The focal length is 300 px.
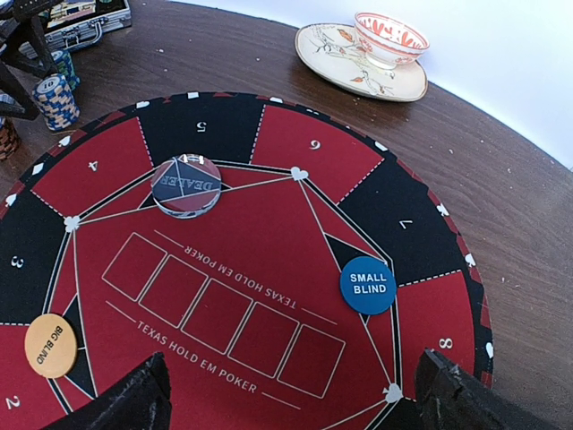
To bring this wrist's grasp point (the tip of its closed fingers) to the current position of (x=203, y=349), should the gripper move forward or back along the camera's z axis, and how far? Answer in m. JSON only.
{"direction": "forward", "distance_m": 0.095}

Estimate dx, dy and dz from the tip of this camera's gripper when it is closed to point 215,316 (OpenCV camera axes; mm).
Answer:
(-55, 18, 108)

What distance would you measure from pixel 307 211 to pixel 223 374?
0.479 ft

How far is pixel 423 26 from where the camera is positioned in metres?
0.387

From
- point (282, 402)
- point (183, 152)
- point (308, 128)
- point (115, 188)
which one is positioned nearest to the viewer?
point (282, 402)

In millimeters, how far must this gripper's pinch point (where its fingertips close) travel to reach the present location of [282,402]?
112

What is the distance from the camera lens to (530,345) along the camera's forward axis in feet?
0.744

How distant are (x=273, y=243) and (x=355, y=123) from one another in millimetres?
183

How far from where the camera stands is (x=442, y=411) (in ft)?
0.246

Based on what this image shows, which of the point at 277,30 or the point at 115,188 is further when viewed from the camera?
the point at 277,30

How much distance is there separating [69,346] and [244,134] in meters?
0.242

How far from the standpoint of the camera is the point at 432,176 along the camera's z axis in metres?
0.315

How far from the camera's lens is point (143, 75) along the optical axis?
32.2 centimetres

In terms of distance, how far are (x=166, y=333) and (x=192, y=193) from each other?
113 millimetres

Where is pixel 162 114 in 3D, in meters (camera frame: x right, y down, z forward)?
(-0.135, -0.104, 0.290)

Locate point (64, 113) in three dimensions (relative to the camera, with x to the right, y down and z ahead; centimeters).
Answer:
(-24.1, -10.5, 24.8)

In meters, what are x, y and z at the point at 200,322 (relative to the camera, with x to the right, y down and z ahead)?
(-0.063, 0.077, 0.196)

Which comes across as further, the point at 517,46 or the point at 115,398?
the point at 517,46

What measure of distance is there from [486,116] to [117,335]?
0.569m

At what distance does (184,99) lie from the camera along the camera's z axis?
12.02 inches

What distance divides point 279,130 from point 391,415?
0.276 m

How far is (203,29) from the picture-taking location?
401mm

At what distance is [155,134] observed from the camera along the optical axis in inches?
10.78

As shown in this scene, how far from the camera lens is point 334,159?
295 mm

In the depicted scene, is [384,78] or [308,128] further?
[384,78]

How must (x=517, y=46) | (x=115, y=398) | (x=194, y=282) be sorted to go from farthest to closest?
(x=517, y=46)
(x=194, y=282)
(x=115, y=398)

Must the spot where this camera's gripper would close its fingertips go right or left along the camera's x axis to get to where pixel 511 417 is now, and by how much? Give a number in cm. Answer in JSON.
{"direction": "right", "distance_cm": 5.0}
